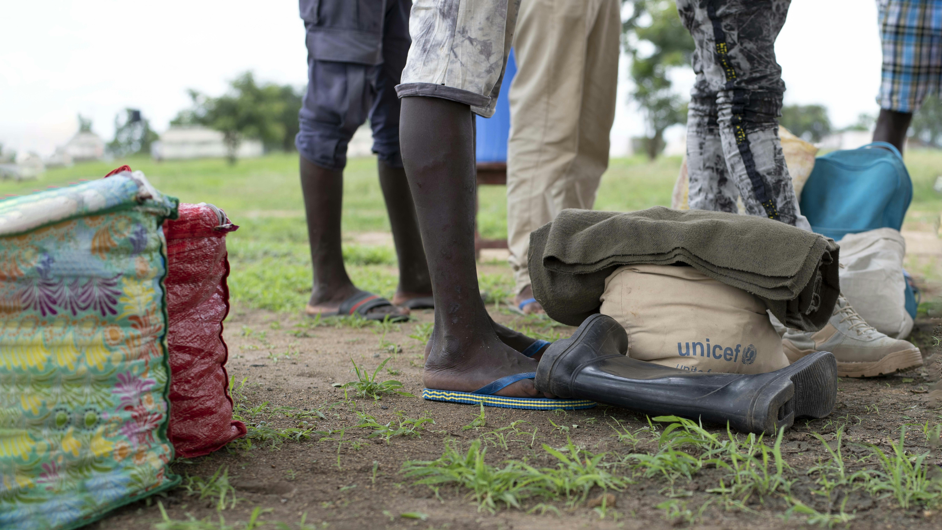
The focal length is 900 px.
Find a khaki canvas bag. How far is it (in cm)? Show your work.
Location: (690, 320)
Endpoints: (606, 290), (787, 357)
Size in pixels = sqrt((787 - 606)^2 + (357 - 290)^2) = 193 px
Physical size ≈ 30.6 cm
Depth = focal length * physical size / size in pixels = 900 * 30.6 / 193 = 142.7 cm
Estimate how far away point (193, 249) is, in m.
1.17
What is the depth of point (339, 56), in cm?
208.5
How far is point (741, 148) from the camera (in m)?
1.74
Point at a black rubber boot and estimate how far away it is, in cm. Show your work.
Location: (683, 388)
Endpoints: (539, 365), (833, 405)
Size in pixels = sqrt((833 - 539)^2 + (405 - 365)^2) = 297 px
Physical size ≈ 42.9 cm
Depth = focal length * physical size / size in pixels = 900 * 42.9 / 297 = 130.0 cm
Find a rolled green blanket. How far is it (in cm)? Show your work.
Location: (689, 243)
Endpoints: (531, 252), (836, 266)
Size in pixels = sqrt((836 - 531)^2 + (266 - 252)^2) = 305 px
Physical size ≈ 48.6 cm
Depth = focal length * physical size / size in pixels = 900 * 48.6 / 305 = 143.4 cm
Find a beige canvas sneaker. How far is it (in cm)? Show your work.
Location: (852, 345)
Endpoints: (786, 332), (921, 358)
Size in pixels = sqrt((921 - 786)^2 + (358 - 332)^2) = 137 px
Physical size ≈ 25.3 cm
Depth = focal length * physical size / size in pixels = 900 * 25.3 / 137 = 166.2 cm
